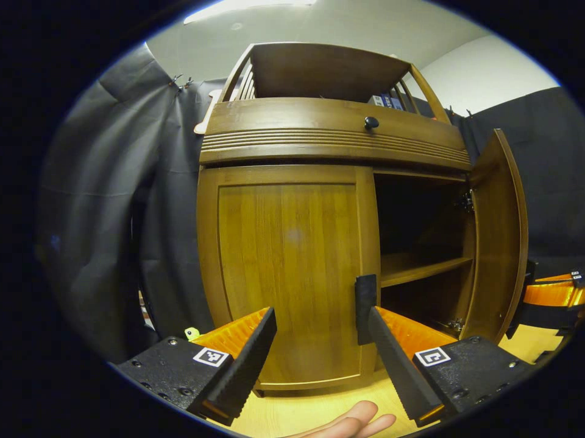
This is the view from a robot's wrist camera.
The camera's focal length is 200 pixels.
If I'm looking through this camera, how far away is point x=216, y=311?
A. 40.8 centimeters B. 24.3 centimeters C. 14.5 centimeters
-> B.
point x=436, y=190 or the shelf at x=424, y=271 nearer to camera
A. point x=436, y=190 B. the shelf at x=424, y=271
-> B.
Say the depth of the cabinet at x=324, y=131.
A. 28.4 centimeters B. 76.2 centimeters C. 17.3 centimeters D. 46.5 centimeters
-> A.
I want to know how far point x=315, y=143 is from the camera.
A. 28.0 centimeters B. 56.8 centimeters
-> A.
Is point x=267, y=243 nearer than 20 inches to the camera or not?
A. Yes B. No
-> A.
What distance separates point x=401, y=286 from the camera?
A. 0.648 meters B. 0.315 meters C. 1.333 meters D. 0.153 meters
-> A.
